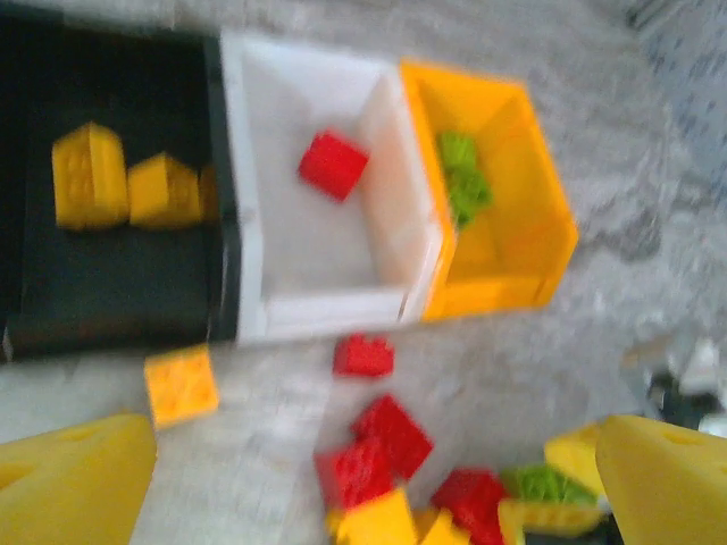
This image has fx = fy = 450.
- the black bin at (115, 285) z-depth: 27cm.
- the white bin at (306, 256) depth estimate: 32cm.
- Distance (the spot at (532, 95), the orange bin at (517, 256)): 23cm.
- dist the black bin at (115, 285) to the white bin at (306, 256): 12cm.
- straight-line distance the spot at (173, 260) to the spot at (525, 430): 29cm.
